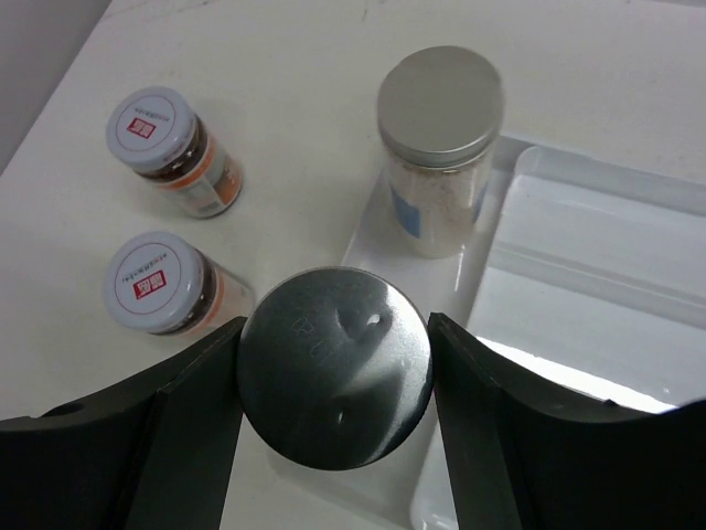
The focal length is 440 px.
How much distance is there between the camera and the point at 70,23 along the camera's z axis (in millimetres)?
510

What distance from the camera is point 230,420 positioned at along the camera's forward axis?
121mm

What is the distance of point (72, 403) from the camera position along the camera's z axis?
78 millimetres

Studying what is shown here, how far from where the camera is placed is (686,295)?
29.1 cm

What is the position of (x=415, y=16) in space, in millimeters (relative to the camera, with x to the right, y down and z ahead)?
(56, -236, 402)

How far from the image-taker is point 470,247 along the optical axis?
32.7 cm

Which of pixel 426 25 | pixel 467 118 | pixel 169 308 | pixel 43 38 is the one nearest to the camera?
pixel 467 118

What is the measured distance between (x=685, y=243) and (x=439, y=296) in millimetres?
175

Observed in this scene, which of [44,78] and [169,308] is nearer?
[169,308]

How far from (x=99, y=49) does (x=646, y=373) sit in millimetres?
584

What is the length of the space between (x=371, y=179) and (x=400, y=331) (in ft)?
0.842

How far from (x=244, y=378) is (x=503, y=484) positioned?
0.231ft

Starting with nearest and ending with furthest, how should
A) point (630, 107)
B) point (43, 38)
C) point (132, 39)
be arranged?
point (630, 107), point (132, 39), point (43, 38)

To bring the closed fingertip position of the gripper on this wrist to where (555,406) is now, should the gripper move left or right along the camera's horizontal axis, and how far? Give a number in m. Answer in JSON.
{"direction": "right", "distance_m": 0.037}

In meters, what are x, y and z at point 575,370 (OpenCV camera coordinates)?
(0.148, 0.068, 0.290)

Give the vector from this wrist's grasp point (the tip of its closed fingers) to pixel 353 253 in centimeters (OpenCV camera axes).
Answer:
(0.4, -3.1, 19.3)

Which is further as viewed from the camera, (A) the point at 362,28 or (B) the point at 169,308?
(A) the point at 362,28

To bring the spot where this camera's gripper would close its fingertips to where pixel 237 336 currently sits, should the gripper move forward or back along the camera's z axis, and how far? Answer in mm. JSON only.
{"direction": "back", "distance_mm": 22}

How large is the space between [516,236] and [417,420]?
24.0cm

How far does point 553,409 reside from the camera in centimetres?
6.7

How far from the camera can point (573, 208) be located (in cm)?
32.0

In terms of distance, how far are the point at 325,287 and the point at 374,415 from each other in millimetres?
38

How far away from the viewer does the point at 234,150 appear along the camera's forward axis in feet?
1.282

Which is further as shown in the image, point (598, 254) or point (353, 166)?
point (353, 166)

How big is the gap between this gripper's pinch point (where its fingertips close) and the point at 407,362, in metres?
0.039

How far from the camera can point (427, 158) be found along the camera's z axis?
19.2cm

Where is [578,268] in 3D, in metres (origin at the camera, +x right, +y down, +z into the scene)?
(0.159, 0.000, 0.307)
